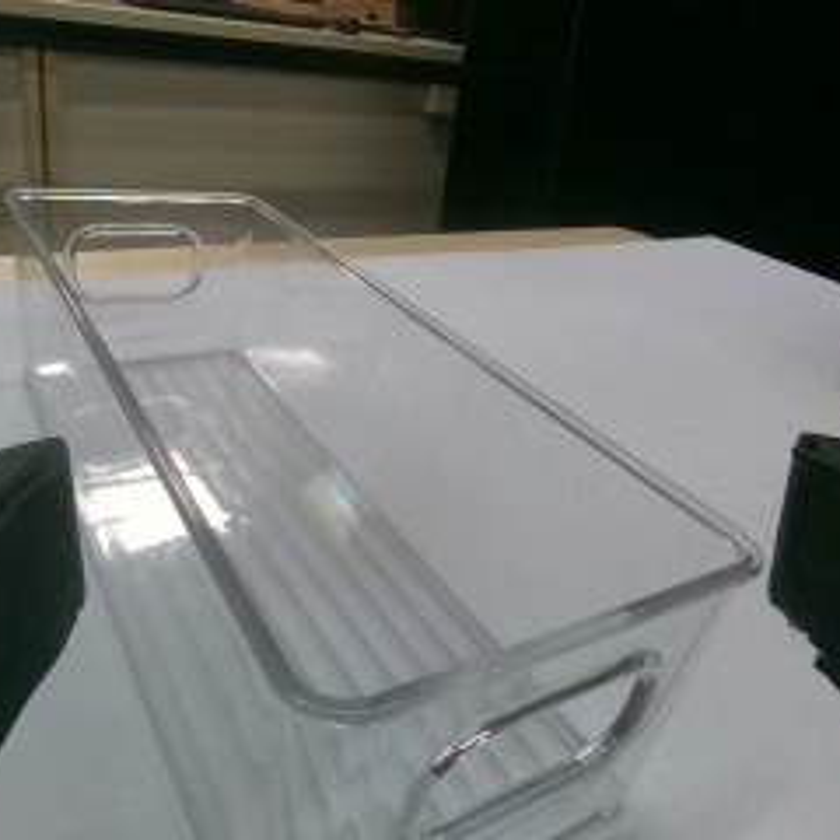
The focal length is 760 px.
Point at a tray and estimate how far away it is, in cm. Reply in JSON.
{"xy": [414, 586], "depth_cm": 23.1}
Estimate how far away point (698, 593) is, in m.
0.132
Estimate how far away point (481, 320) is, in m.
0.446
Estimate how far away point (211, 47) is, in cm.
113.5
